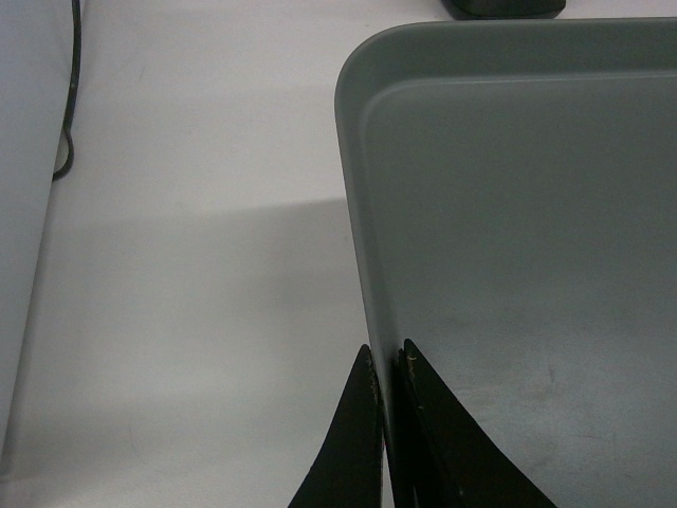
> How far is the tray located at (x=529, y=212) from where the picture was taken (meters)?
0.124 m.
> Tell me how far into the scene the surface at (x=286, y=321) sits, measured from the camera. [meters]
0.211 m.
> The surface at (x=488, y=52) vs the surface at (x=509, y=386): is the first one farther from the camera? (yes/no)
Yes.
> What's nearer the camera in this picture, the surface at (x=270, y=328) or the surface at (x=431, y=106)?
The surface at (x=431, y=106).
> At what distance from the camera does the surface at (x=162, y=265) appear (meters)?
0.222 m.
